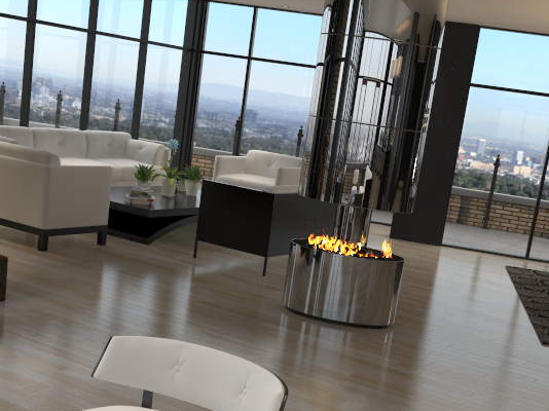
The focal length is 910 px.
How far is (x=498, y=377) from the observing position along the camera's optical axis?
5.90m

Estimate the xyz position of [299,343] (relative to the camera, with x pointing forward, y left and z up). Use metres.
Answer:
(6.07, -0.17, -0.93)

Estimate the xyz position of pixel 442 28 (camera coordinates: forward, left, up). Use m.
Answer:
(6.58, -1.19, 1.24)

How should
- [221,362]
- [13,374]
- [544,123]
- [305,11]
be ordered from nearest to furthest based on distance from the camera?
[221,362] → [13,374] → [544,123] → [305,11]

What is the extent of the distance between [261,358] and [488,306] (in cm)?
327

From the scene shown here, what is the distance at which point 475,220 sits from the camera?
11586 mm

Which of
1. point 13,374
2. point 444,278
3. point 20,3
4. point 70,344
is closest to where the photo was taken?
point 13,374

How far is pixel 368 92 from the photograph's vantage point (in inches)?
257

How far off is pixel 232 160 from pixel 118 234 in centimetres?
301

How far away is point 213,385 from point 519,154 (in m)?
8.88

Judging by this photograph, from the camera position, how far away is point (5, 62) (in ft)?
34.3

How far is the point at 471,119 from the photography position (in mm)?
11490

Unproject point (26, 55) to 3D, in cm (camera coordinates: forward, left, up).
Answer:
(1068, 285, 170)

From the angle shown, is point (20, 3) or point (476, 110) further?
point (476, 110)

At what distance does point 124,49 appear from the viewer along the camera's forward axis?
12.1m

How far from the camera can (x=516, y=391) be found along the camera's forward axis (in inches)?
221

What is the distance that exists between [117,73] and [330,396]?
7843 mm

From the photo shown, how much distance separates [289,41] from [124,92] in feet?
8.07

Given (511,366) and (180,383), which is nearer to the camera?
(180,383)

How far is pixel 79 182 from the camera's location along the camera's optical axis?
8182 millimetres

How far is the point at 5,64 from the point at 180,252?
11.0 feet

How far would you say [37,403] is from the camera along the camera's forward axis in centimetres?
435

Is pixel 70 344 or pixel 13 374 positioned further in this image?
pixel 70 344
